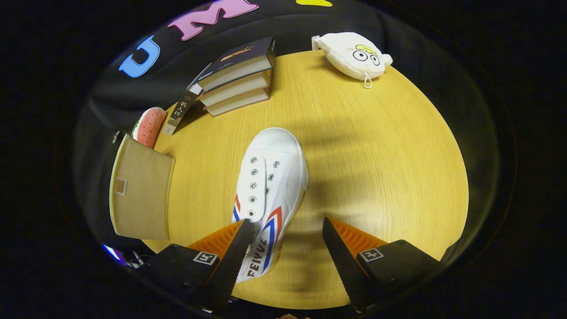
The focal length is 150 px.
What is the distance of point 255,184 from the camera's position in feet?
0.552

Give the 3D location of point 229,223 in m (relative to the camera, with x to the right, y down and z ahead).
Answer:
(-0.101, 0.116, 0.219)

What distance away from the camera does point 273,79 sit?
0.323 meters

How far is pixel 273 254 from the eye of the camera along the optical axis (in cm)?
14.0

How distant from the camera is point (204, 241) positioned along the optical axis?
0.296ft

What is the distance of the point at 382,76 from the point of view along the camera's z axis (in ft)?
0.773

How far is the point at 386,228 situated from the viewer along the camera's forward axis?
150mm

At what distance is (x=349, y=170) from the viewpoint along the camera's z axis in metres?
0.196

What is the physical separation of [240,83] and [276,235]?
0.303m

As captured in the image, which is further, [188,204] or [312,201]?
[188,204]

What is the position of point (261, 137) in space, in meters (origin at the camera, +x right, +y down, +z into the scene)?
(-0.035, -0.044, 0.194)

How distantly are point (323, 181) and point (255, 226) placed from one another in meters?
0.115

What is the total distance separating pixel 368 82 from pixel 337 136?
0.193 meters

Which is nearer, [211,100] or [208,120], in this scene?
[211,100]

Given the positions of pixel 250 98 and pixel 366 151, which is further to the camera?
pixel 250 98

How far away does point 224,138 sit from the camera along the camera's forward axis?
11.36 inches

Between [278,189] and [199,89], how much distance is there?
0.325 metres
